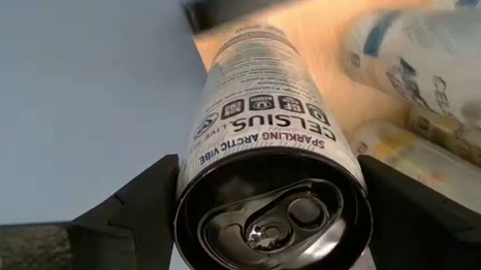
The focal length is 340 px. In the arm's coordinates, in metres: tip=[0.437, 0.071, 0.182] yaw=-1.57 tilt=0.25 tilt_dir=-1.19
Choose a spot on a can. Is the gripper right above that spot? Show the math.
Can: pixel (268, 175)
Spot straight below the gripper: (272, 172)
Error right in the image ≈ -0.009 m
Error up in the image ≈ 0.011 m
Image right, in the arm's axes = (cos(yaw), sin(yaw)) = (cos(-1.57), sin(-1.57)) = (0.001, -1.000)
Image up, in the arm's axes = (-sin(yaw), cos(yaw)) = (1.000, 0.001)
Move = error right × image right + error up × image up = -0.009 × (0.001, -1.000) + 0.011 × (1.000, 0.001) = (0.011, 0.009) m
Goal = tip + move = (0.437, 0.071) + (0.011, 0.009) = (0.448, 0.080) m
Distance to move = √(0.011² + 0.009²) = 0.014 m
Lined up (within 0.02 m)? 0.014 < 0.02, so yes
